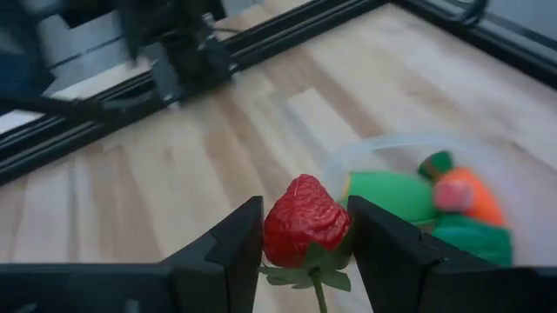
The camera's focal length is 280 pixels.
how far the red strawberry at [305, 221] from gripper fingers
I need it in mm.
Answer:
Approximately 20 millimetres
